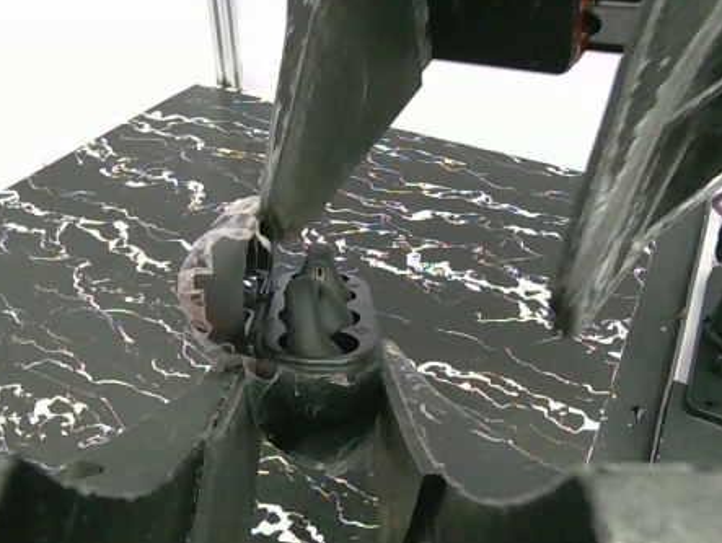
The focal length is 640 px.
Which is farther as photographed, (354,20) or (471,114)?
(471,114)

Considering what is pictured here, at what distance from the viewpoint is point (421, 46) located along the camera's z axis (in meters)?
0.169

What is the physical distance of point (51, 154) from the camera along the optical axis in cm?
79.7

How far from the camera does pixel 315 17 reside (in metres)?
0.127

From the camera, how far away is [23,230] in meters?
0.678

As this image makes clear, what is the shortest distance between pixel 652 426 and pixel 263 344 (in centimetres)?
46.6

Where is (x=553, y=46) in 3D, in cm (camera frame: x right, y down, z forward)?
(4.7, -5.6, 16.0)

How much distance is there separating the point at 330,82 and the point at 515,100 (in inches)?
29.40

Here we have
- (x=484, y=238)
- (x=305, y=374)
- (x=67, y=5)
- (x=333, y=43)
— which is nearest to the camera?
(x=305, y=374)

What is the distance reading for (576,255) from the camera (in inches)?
4.00

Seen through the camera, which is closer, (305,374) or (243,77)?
(305,374)

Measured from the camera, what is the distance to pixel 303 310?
11.6 centimetres

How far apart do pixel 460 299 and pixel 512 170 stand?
256 mm

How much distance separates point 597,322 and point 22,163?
0.681 metres

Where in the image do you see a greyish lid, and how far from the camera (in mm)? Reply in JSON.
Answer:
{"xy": [217, 276], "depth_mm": 106}

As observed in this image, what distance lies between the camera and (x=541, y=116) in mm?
827

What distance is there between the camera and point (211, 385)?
109 millimetres

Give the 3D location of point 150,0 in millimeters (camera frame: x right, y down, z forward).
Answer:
(-294, -378, 867)
